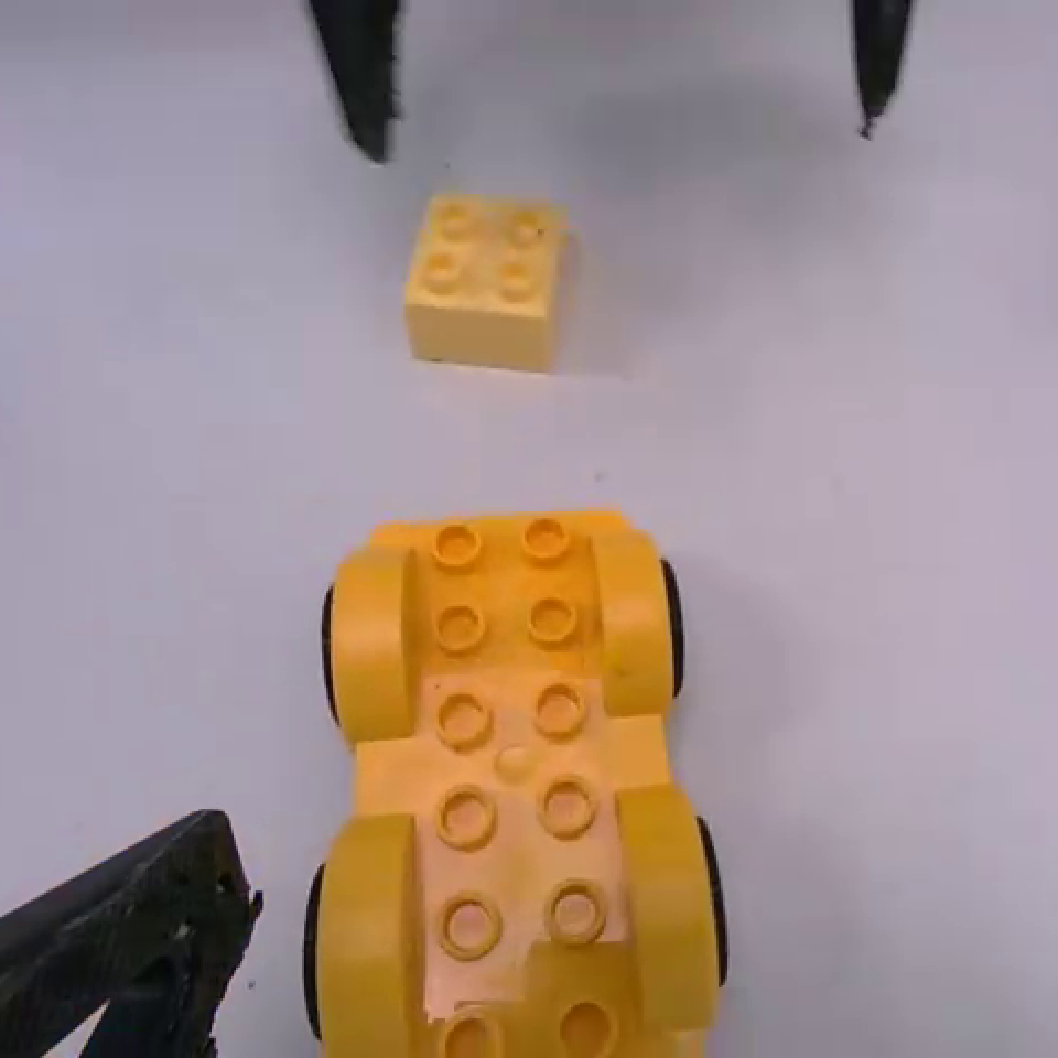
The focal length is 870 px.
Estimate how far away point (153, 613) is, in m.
0.170
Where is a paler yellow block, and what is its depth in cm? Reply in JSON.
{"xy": [483, 285], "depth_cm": 19.4}
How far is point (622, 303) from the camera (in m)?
0.221
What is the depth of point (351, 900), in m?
0.121
